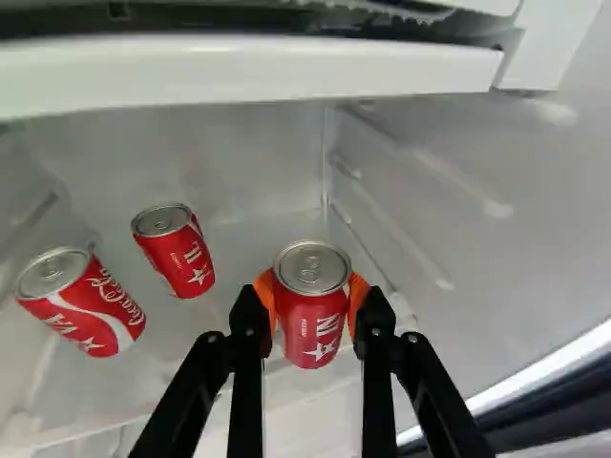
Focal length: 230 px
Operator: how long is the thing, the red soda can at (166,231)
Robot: Looks like 11 cm.
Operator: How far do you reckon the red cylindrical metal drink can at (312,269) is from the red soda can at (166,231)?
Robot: My estimate is 15 cm.
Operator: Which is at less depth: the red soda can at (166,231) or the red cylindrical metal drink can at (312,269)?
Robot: The closer one is the red cylindrical metal drink can.
